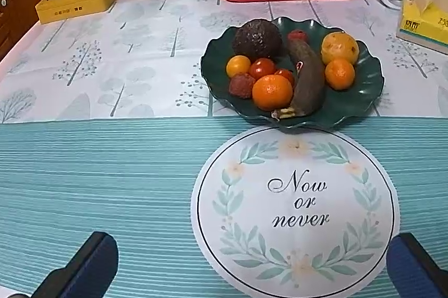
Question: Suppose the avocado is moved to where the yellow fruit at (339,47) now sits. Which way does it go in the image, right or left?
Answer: right

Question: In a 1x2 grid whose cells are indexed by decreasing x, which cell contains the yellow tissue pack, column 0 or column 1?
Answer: column 0

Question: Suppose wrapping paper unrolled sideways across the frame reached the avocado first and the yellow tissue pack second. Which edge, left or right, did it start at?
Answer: left

